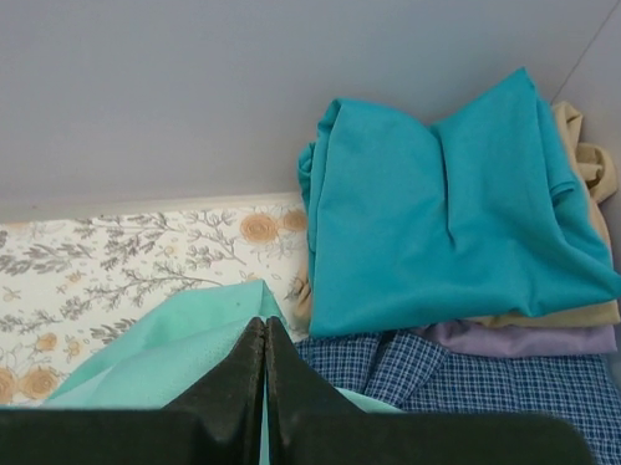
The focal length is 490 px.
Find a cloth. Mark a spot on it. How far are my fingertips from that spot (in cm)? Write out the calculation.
Where the fingertips would meet: at (264, 328), depth ≈ 14.9 cm
Cloth: at (422, 235), depth ≈ 41.3 cm
Ahead = object depth - fingertip depth = 41.3 - 14.9 = 26.4 cm
Right of the fingertips ≈ 13.1 cm
Down from the fingertips ≈ -4.4 cm
Distance = √(ahead² + right² + down²) = √(26.4² + 13.1² + (-4.4)²) = 29.8 cm
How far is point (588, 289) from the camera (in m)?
0.35
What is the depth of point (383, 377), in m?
0.40
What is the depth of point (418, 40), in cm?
40.8
